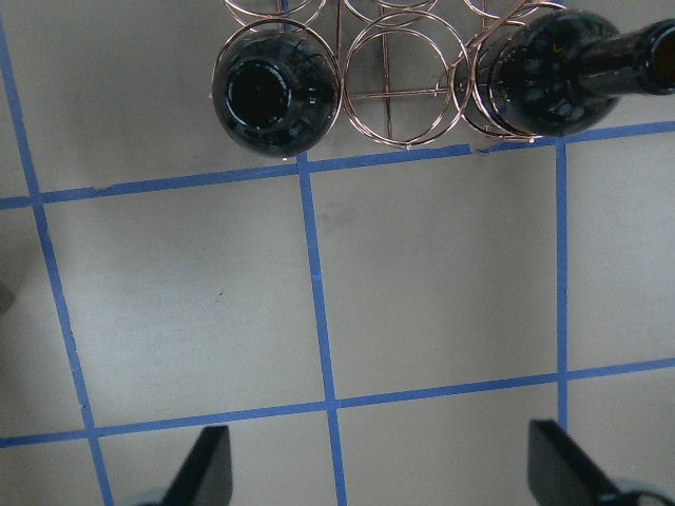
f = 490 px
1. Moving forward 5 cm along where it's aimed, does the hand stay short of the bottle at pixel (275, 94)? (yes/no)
no
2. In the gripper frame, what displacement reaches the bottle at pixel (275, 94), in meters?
The fingertips will meet the bottle at pixel (275, 94) after a gripper-frame move of 0.037 m to the left, 0.117 m up and 0.038 m forward.
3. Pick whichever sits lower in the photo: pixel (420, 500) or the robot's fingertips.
Pixel (420, 500) is lower in the photo.
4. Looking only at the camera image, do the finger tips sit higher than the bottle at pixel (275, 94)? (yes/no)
No.
